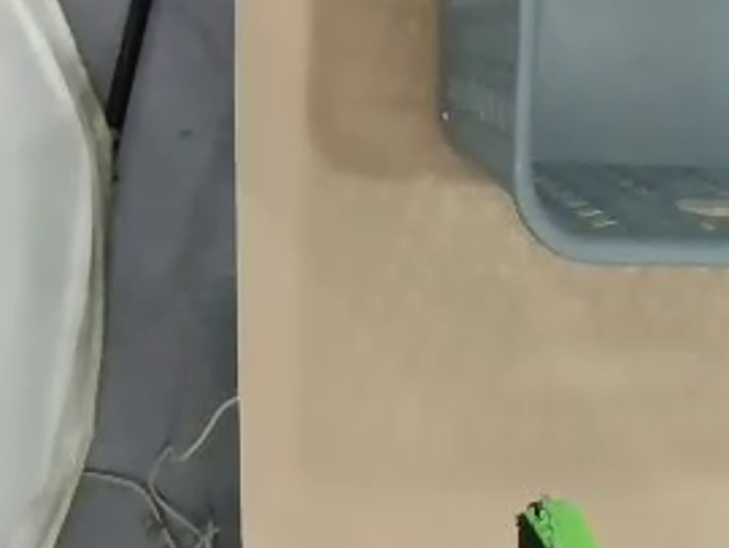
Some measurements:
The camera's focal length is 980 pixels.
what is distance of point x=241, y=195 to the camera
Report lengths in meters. 0.359 meters
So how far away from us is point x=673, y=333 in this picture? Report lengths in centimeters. 40.1 centimeters
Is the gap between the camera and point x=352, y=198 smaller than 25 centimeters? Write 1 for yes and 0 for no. 0
